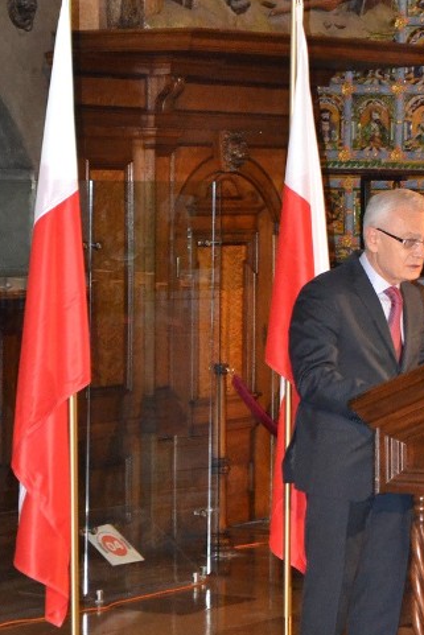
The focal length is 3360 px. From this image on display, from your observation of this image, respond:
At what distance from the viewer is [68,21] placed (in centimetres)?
1120

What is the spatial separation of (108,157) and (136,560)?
8.22 feet

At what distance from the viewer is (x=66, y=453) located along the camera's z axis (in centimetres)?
1141

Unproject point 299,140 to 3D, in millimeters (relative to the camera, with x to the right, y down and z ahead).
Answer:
(318, -645, 12230)

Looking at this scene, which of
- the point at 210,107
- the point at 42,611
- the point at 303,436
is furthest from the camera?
the point at 210,107

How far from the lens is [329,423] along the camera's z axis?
1076cm

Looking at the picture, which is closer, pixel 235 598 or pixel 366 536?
pixel 366 536

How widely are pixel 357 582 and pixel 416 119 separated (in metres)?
7.96

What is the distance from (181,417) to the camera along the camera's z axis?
50.2 ft

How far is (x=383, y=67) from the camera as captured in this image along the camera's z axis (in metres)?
18.6

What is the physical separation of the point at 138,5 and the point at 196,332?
1.97 m

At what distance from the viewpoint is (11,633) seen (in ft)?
45.6

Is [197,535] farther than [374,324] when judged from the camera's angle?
Yes

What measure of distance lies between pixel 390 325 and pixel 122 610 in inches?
155

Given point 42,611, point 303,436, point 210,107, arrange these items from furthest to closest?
point 210,107 > point 42,611 > point 303,436

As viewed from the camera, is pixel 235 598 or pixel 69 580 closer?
pixel 69 580

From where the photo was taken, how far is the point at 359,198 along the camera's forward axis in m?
19.0

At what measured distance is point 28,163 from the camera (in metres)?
16.6

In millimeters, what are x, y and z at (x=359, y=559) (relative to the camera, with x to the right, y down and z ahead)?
(484, 790, 11001)

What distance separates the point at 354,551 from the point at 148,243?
4.24 m

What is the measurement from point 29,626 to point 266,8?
461cm

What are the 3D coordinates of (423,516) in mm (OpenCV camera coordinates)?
(661, 624, 10512)

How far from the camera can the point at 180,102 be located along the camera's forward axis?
16.8 m
